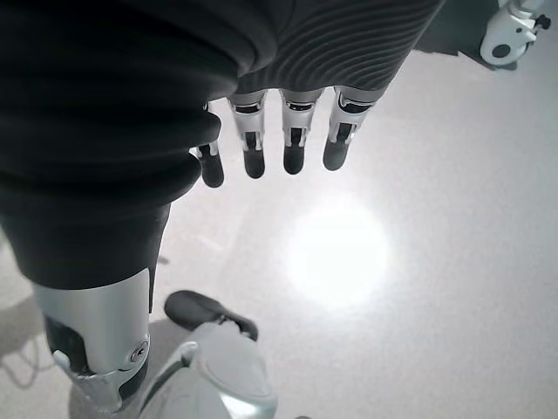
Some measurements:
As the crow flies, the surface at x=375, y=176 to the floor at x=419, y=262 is 6.9 inches.
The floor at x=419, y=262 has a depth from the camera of 19.2 inches.
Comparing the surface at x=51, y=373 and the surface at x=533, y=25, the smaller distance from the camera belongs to the surface at x=51, y=373.
